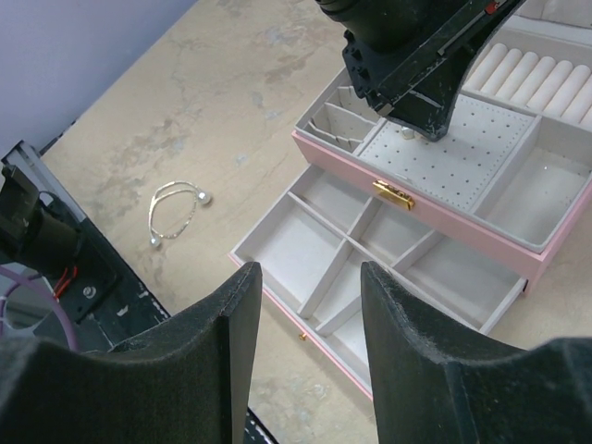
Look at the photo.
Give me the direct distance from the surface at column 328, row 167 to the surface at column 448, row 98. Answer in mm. ~131 millimetres
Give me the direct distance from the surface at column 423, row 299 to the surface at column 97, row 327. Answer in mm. ~348 millimetres
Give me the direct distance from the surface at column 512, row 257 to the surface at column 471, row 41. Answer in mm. ~140 millimetres
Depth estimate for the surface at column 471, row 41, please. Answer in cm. ~22.4 centimetres
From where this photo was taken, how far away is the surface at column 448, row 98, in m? ~0.266 metres
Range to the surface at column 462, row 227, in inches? ~10.9 inches
